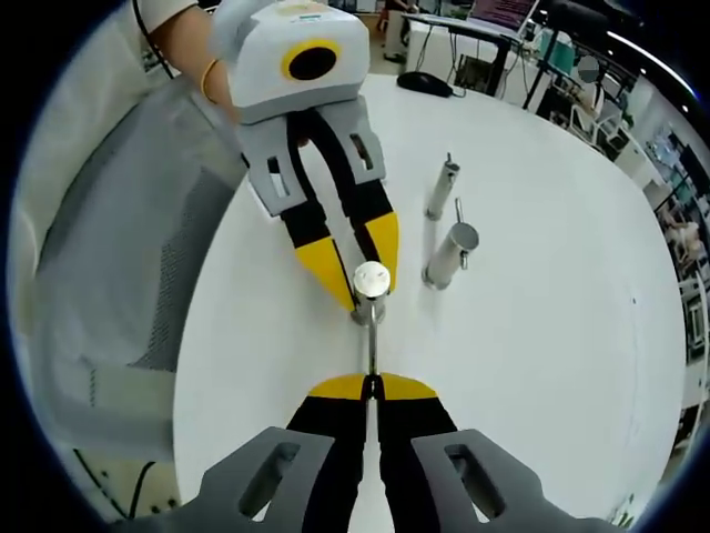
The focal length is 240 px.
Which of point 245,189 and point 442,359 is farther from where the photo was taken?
point 245,189

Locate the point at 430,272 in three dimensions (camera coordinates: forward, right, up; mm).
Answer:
(179, 50, -1)

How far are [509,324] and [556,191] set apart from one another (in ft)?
0.81

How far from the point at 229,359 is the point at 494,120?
0.52 m

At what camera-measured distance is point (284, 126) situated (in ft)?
0.37

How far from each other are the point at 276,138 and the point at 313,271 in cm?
8.0

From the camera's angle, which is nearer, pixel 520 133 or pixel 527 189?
pixel 527 189

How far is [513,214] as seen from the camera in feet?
0.74

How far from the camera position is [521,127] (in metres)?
0.33

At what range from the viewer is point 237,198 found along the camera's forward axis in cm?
22.3

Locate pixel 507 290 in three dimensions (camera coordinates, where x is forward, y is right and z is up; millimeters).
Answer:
(188, 129, -17)

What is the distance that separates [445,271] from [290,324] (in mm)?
122

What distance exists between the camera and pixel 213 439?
0.13m

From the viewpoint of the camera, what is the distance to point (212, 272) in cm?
18.6

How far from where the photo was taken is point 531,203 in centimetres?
23.7

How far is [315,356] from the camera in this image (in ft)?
0.53

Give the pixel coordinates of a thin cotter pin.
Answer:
[371, 340]
